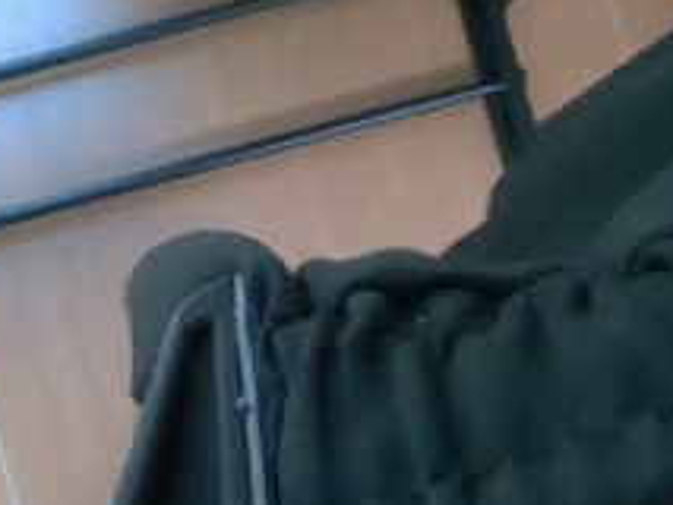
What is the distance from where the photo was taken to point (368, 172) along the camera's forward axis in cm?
124.4

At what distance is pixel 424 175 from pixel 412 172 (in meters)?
0.01

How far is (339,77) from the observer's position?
1.26m

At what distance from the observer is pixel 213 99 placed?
4.032ft

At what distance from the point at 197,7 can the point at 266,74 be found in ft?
0.37

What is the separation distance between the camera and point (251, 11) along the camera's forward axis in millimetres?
1243

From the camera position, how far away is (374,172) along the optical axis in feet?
4.09

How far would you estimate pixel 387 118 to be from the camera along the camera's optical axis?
1253mm

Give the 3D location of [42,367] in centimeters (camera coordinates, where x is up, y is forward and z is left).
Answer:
(-12.9, 113.4, 33.3)

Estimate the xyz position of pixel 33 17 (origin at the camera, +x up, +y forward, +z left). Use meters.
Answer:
(0.275, 1.204, 0.356)

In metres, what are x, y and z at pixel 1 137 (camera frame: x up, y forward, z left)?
(0.135, 1.183, 0.391)

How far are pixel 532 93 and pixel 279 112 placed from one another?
11.80 inches

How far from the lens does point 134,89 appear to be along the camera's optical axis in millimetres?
1215

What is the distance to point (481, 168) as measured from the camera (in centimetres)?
125.8

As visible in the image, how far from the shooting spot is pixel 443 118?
4.157 feet
